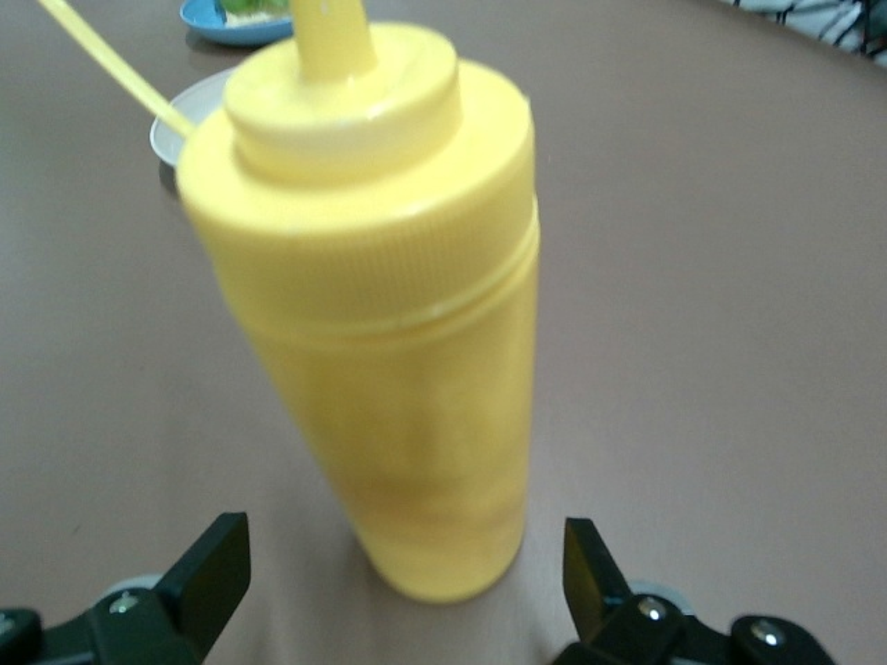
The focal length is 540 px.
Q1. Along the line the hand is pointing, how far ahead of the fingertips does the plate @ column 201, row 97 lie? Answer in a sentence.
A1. In the gripper's forward direction, the gap from the tips to the plate @ column 201, row 97 measures 0.320 metres.

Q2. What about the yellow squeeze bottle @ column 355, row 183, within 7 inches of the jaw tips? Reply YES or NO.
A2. YES.

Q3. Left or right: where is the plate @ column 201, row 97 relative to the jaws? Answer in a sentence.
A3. Compared with the jaws, the plate @ column 201, row 97 is off to the left.

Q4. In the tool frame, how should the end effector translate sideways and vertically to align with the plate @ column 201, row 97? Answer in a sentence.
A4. The alignment correction needed for the plate @ column 201, row 97 in gripper coordinates is 0.195 metres to the left and 0.227 metres up.

